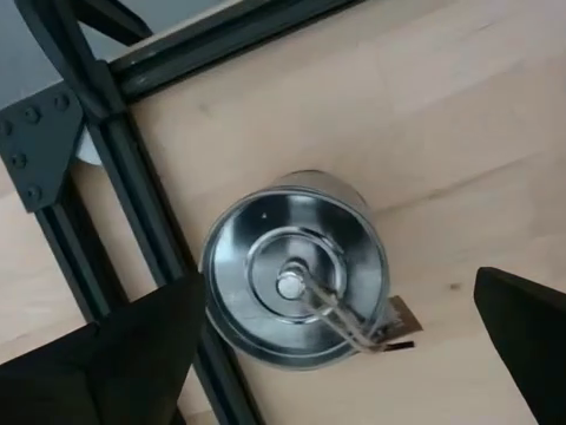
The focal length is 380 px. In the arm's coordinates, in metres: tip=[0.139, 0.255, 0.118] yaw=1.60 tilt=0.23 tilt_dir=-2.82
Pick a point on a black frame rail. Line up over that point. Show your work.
Black frame rail: pixel (35, 128)
Going straight down, the gripper lands at: (336, 259)
Error right in the picture ~ -0.164 m
Error up in the picture ~ 0.055 m
Picture right, in the arm's axes = (cos(yaw), sin(yaw)) = (cos(1.60), sin(1.60)) = (-0.029, 1.000)
Picture up, in the arm's axes = (-sin(yaw), cos(yaw)) = (-1.000, -0.029)
Move = error right * picture right + error up * picture up = -0.164 * (-0.029, 1.000) + 0.055 * (-1.000, -0.029) = (-0.050, -0.166) m
New position = tip + move = (0.139, 0.255) + (-0.050, -0.166) = (0.089, 0.089) m
Distance to move = sqrt((-0.050)**2 + (-0.166)**2) = 0.173 m
Lined up already (within 0.02 m)? 0.173 >= 0.02, so no
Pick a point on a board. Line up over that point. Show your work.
Board: pixel (484, 108)
Going straight down, the gripper lands at: (336, 259)
Error right in the picture ~ 0.083 m
Error up in the picture ~ 0.066 m
Picture right, in the arm's axes = (cos(yaw), sin(yaw)) = (cos(1.60), sin(1.60)) = (-0.029, 1.000)
Picture up, in the arm's axes = (-sin(yaw), cos(yaw)) = (-1.000, -0.029)
Move = error right * picture right + error up * picture up = 0.083 * (-0.029, 1.000) + 0.066 * (-1.000, -0.029) = (-0.068, 0.081) m
New position = tip + move = (0.139, 0.255) + (-0.068, 0.081) = (0.071, 0.336) m
Distance to move = sqrt((-0.068)**2 + 0.081**2) = 0.106 m
Lined up already (within 0.02 m)? 0.106 >= 0.02, so no
